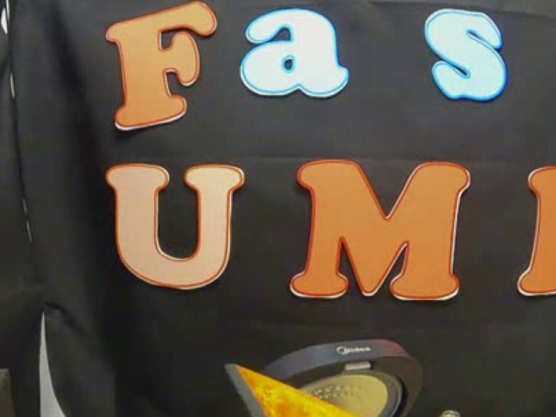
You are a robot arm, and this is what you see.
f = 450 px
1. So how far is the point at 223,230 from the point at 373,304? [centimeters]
37.8cm.
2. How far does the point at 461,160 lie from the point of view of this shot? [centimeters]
90.9cm.
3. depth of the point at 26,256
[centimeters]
96.8cm.
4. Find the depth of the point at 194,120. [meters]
0.936m.
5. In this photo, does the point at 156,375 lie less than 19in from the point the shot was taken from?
No.
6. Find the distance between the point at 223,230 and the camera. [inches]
37.0in.
